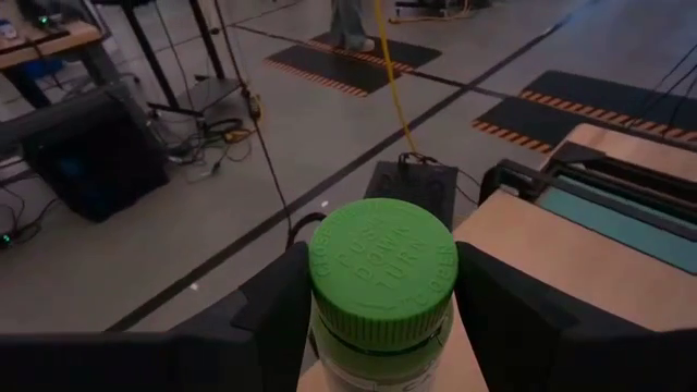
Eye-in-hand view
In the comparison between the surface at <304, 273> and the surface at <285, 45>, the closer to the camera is the surface at <304, 273>.
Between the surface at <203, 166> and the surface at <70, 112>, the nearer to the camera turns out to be the surface at <70, 112>.
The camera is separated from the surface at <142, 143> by 1.92 m.
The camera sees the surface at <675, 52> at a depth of 2.52 m.
